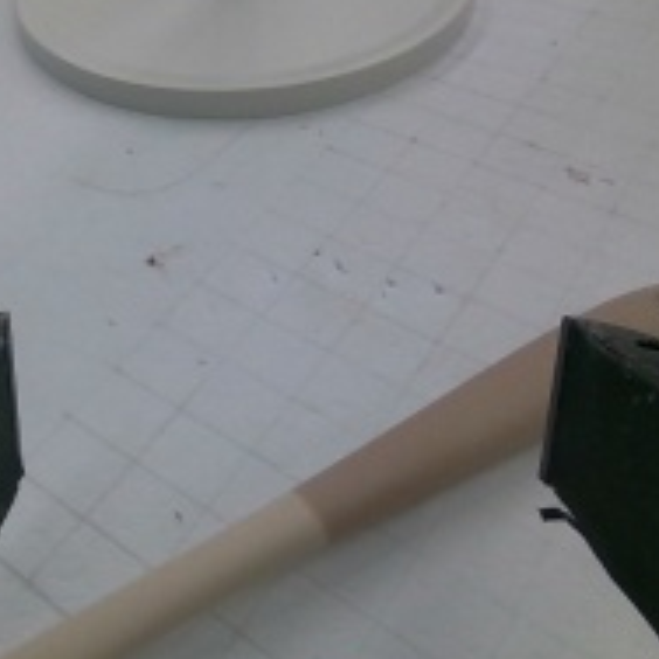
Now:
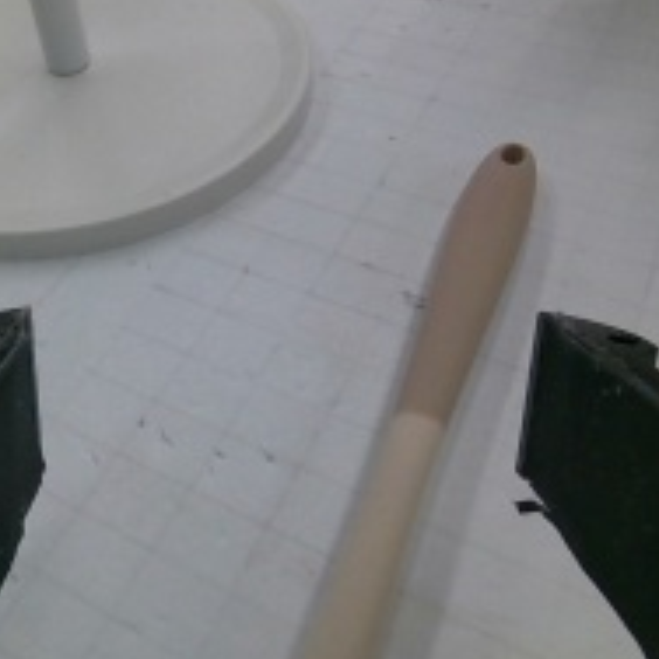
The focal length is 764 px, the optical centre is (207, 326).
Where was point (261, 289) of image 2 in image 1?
[428, 156]
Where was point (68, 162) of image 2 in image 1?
[245, 39]
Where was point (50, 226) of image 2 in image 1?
[232, 86]
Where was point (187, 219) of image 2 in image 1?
[356, 95]
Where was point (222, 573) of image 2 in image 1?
[396, 375]
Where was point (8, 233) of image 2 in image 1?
[192, 90]
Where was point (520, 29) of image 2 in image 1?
out of view
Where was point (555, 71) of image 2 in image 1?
out of view
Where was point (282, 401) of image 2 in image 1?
[450, 246]
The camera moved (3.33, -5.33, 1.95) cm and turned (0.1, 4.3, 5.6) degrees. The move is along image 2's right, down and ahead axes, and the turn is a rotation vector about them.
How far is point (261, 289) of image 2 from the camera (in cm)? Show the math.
In image 1: (428, 156)
Lens distortion: small
With the camera's turn undone = (428, 156) rotated by (-0.1, -4.3, -5.6) degrees = (350, 143)
Shift in y = 143 - 289 = -146 px
Pixels from centre = 143 - 326 = -183 px
Depth = (focal length * move down - pixels from centre * move ahead) / shift = (764 * (-5.33) - (-183) * 1.95) / (-146) = (-4072.12 - (-356.85)) / (-146) = -3715.27 / (-146) = 25.4 cm
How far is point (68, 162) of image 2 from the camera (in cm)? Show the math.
In image 1: (245, 39)
Lens distortion: small
With the camera's turn undone = (245, 39) rotated by (-0.1, -4.3, -5.6) degrees = (160, 41)
Shift in y = 41 - 162 = -121 px
Pixels from centre = 41 - 326 = -285 px
Depth = (focal length * move down - pixels from centre * move ahead) / shift = (764 * (-5.33) - (-285) * 1.95) / (-121) = (-4072.12 - (-555.75)) / (-121) = -3516.37 / (-121) = 29.1 cm
